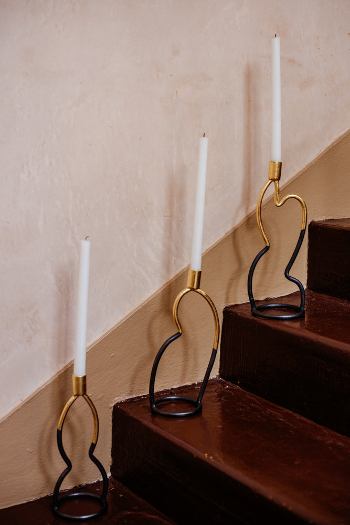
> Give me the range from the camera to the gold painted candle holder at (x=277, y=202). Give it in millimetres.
Roughly 1413 mm
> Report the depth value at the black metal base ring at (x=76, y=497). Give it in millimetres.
Roughly 1316 mm
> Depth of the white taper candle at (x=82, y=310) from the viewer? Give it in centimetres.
Roughly 122.6 cm
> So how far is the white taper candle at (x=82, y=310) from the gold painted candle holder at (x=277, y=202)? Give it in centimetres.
Roughly 41.1 cm
